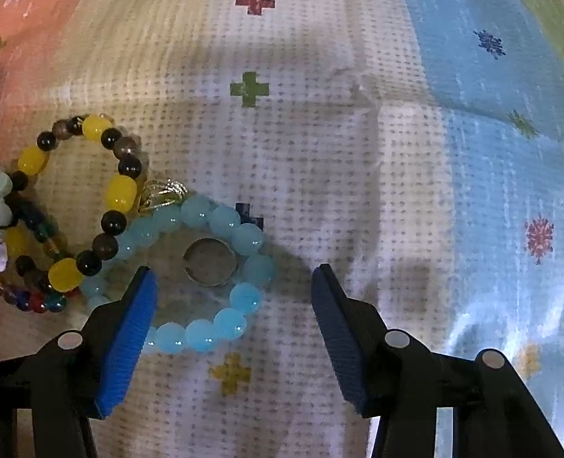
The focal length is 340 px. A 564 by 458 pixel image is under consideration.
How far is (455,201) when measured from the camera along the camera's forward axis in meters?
0.130

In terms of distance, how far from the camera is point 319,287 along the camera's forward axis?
0.365 ft

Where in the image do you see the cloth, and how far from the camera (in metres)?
(351, 50), 0.143 metres

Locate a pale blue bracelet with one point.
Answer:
[217,328]

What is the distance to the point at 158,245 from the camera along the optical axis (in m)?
0.125

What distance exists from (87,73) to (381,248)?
0.520ft

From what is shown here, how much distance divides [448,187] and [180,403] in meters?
0.136

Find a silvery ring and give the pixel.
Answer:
(211, 265)

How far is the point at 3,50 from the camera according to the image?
0.144m

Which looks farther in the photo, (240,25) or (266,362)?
(240,25)

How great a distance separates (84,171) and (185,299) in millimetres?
71

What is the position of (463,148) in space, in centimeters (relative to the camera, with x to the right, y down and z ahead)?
(8.3, -3.3, 13.5)

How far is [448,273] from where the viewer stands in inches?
4.92

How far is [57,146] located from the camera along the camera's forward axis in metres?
0.132

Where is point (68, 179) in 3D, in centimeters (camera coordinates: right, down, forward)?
(-9.4, -2.0, 12.9)

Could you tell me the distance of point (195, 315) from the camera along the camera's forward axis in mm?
120

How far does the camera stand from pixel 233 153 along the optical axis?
13.1 centimetres

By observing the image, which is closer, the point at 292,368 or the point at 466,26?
the point at 292,368

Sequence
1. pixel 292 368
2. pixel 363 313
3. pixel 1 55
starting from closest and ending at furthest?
pixel 363 313, pixel 292 368, pixel 1 55

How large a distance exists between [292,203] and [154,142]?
0.205 ft
